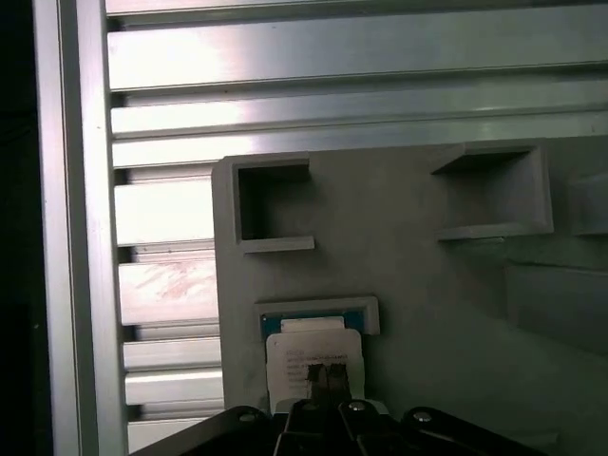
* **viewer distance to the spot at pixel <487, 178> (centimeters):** 18
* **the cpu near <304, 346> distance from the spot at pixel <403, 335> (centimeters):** 5
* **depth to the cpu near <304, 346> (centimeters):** 17
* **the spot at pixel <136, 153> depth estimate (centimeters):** 19
